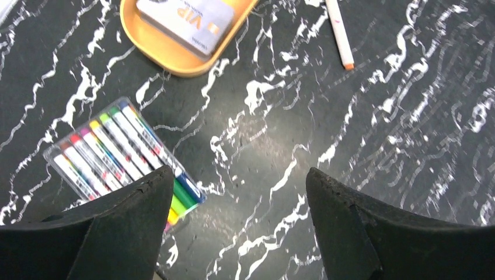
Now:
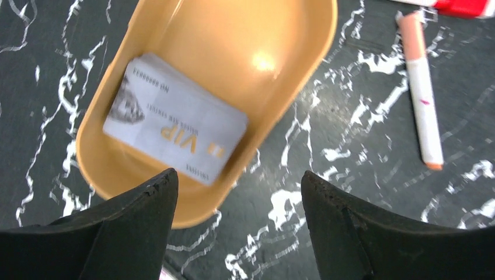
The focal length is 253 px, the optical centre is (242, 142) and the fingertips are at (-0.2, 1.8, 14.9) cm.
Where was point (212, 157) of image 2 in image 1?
[210, 33]
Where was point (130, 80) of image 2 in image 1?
out of view
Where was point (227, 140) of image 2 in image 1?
[221, 22]
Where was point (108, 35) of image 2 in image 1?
out of view
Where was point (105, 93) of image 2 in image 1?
out of view
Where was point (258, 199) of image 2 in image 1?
[237, 88]
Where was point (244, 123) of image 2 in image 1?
[232, 13]
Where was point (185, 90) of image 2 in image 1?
out of view
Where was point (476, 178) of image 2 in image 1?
[375, 82]
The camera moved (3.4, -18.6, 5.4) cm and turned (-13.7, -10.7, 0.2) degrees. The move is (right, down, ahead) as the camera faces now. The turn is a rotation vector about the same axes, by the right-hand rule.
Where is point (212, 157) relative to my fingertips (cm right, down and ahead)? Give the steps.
Match in image 1: (210, 33)
Lens distortion: small
Corrected for the turn = (210, 33) rotated by (13.7, 10.7, -0.2) degrees = (256, -48)
Parallax in y = -48 - 157 = -205 px
Pixels from centre = -48 - 142 = -190 px
Depth = (focal length * move down - pixels from centre * move ahead) / parallax = (253 * (-18.6) - (-190) * 5.4) / (-205) = (-4705.8 - (-1026)) / (-205) = -3679.8 / (-205) = 18.0 cm
Right of the camera = (x - centre x) * depth / focal length = (212 - 242) * 18.0 / 253 = -2.1 cm
Down from the camera = (y - centre y) * depth / focal length = (157 - 142) * 18.0 / 253 = 1.1 cm
Offset = (right, down, depth) - fingertips = (-2.1, 1.1, 18.0) - (-0.2, 1.8, 14.9) = (-1.9, -0.7, 3.1) cm
Would closing now pinch that exact spot? no
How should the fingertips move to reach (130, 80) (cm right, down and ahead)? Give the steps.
Match in image 1: out of view, so can't triangulate
Depth by eye: about 16.1 cm
Right of the camera = (x - centre x) * depth / focal length = (130 - 242) * 16.1 / 253 = -7.1 cm
Down from the camera = (y - centre y) * depth / focal length = (80 - 142) * 16.1 / 253 = -3.9 cm
Offset = (right, down, depth) - fingertips = (-7.1, -3.9, 16.1) - (-0.2, 1.8, 14.9) = (-6.9, -5.7, 1.2) cm
Would closing now pinch that exact spot? no
